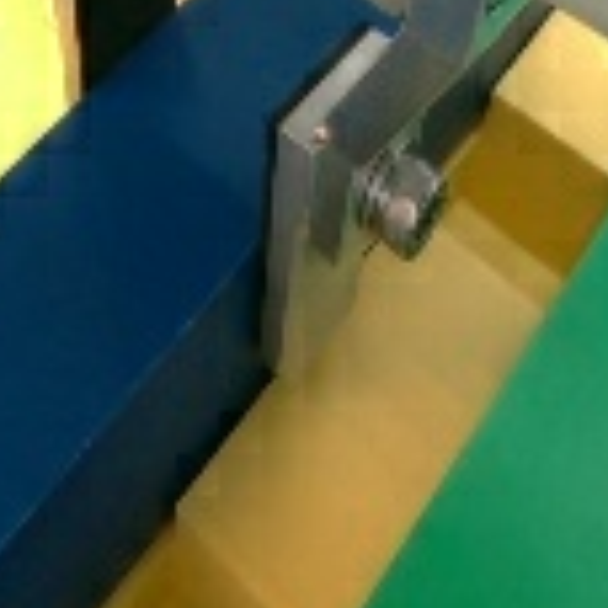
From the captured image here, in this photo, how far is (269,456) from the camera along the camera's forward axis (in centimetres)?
14.2

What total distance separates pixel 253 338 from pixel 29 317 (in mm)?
36

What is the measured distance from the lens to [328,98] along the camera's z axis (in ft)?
0.37

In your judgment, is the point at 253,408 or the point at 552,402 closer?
the point at 552,402

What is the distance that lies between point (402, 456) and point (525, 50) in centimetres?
8.8

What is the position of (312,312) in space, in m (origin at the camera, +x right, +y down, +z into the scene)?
(0.001, 0.001, 0.127)

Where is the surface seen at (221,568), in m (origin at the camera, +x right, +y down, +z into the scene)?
(-0.013, 0.032, 0.133)

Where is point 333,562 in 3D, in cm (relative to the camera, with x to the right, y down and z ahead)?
(0.5, 3.1, 13.4)

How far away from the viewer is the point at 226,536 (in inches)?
5.27

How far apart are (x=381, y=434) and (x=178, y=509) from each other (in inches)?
1.44

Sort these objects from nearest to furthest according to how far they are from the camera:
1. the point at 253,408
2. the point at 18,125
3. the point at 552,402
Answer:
the point at 552,402 → the point at 253,408 → the point at 18,125

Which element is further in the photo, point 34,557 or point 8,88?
point 8,88

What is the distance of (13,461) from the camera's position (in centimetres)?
9.8

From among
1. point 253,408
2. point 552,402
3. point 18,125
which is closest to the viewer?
point 552,402

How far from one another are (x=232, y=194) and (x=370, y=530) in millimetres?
47

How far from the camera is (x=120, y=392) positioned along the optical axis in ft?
0.34

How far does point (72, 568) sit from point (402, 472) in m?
0.06

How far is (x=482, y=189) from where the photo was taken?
8.05 inches

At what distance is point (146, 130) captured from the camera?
0.13 metres

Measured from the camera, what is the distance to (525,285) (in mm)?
202

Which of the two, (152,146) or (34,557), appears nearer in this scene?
(34,557)

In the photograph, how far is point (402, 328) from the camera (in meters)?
0.16

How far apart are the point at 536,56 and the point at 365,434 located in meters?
0.09
